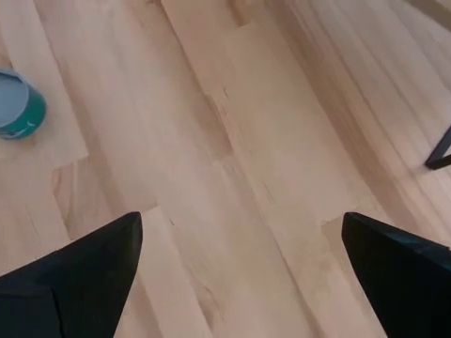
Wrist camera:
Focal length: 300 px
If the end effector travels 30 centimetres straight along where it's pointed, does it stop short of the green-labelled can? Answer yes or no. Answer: no
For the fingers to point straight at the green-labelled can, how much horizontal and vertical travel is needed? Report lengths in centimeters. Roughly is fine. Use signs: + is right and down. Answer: [-22, -1]
